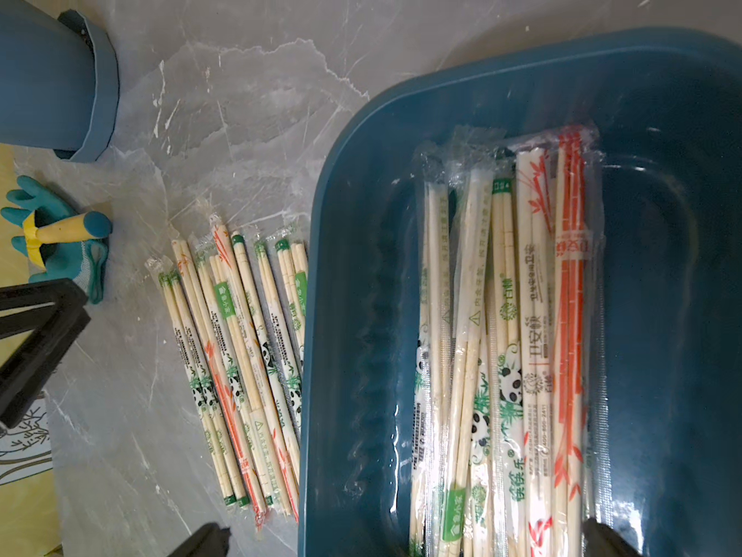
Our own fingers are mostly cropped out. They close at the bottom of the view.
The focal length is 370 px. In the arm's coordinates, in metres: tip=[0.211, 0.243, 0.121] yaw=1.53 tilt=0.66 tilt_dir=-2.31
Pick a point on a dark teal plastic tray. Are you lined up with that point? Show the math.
Dark teal plastic tray: pixel (710, 144)
Where the gripper would land if it went straight down: (497, 433)
Error right in the image ≈ 0.073 m
Error up in the image ≈ 0.108 m
Image right, in the arm's axes = (cos(yaw), sin(yaw)) = (cos(1.53), sin(1.53)) = (0.041, 0.999)
Image up, in the arm's axes = (-sin(yaw), cos(yaw)) = (-0.999, 0.041)
Move = error right × image right + error up × image up = 0.073 × (0.041, 0.999) + 0.108 × (-0.999, 0.041) = (-0.105, 0.077) m
New position = tip + move = (0.211, 0.243) + (-0.105, 0.077) = (0.106, 0.320) m
Length of the move = √((-0.105)² + 0.077²) = 0.130 m
Lined up (within 0.02 m)? 0.130 ≥ 0.02, so no
